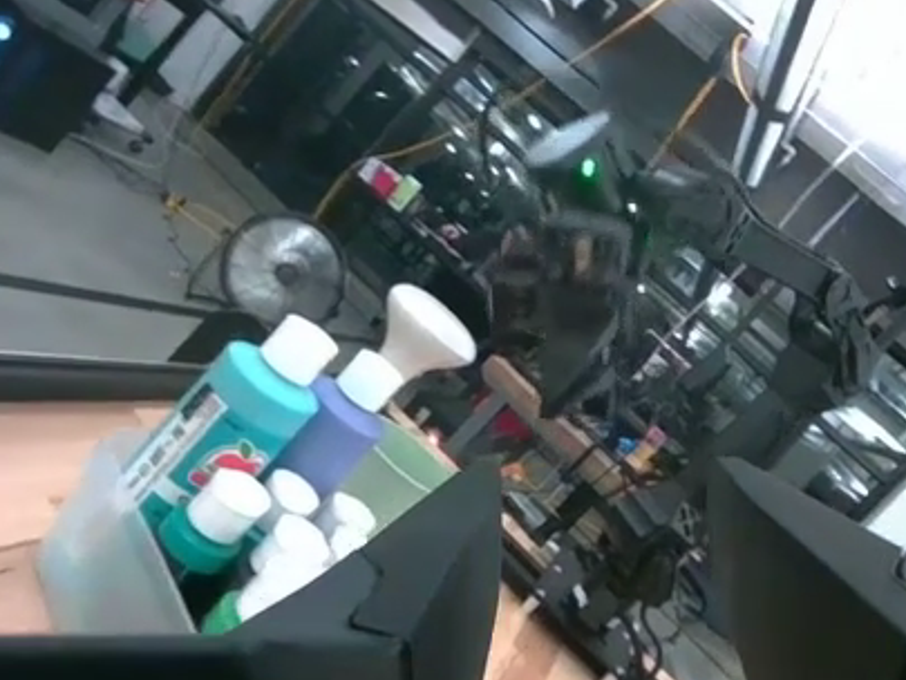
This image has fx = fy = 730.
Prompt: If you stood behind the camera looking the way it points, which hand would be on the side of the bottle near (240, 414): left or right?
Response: left

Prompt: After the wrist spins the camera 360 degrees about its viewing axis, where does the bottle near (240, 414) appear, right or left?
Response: left

